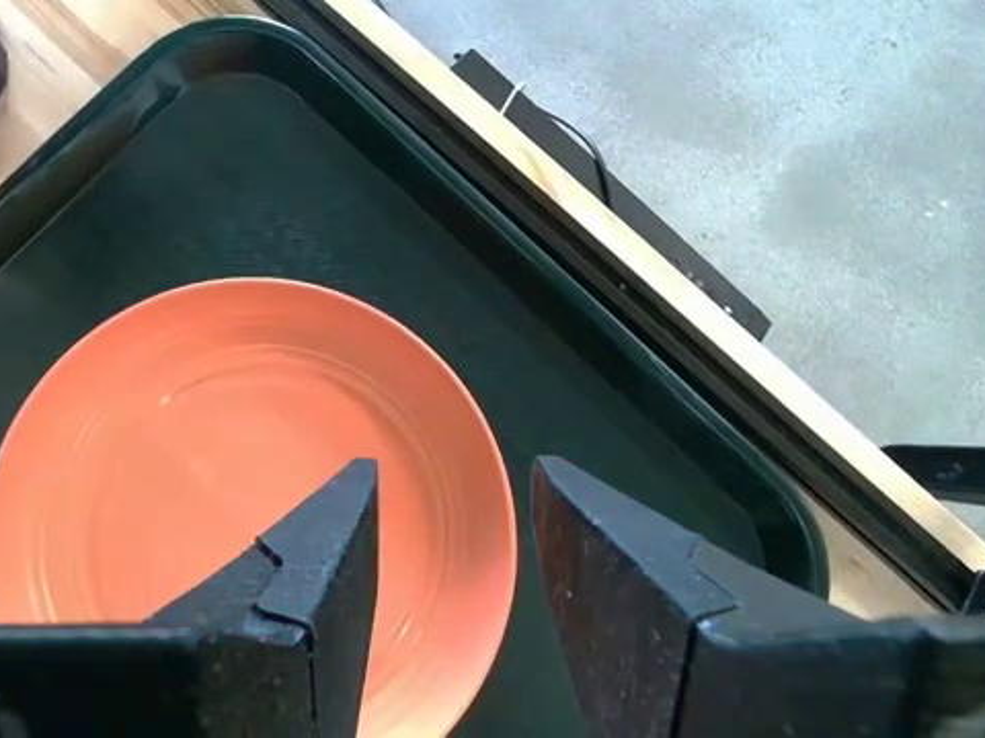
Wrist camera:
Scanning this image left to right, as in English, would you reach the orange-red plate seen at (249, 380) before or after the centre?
before
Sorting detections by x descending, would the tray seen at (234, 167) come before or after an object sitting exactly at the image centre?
after
